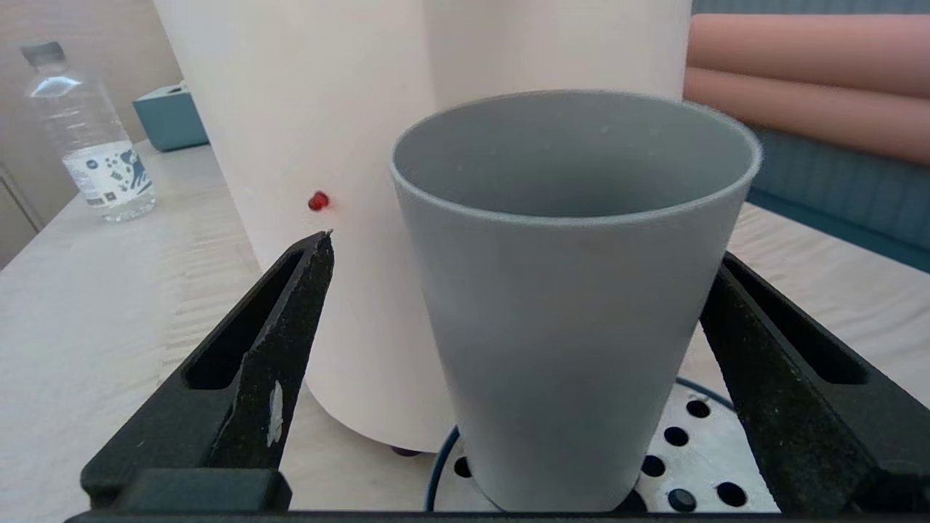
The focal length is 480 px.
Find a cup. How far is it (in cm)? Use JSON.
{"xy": [573, 290], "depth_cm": 7.6}
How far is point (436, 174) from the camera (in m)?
0.117
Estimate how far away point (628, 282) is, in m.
0.075
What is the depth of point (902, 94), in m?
0.783
